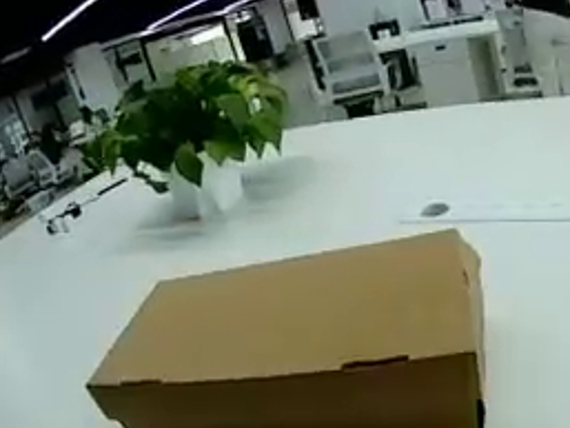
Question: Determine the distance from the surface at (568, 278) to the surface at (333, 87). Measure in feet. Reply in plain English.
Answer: The direct distance between the surface at (568, 278) and the surface at (333, 87) works out to 10.8 feet.

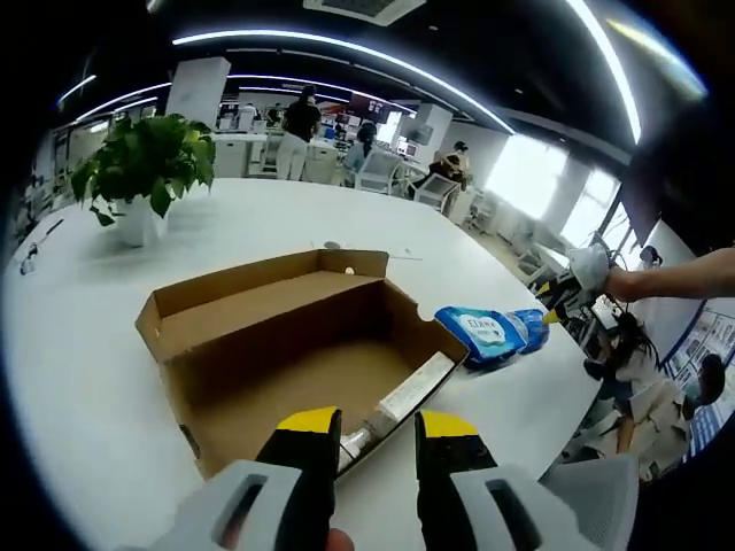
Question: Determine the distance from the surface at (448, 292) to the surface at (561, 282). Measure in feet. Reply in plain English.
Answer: The direct distance between the surface at (448, 292) and the surface at (561, 282) works out to 0.9 feet.

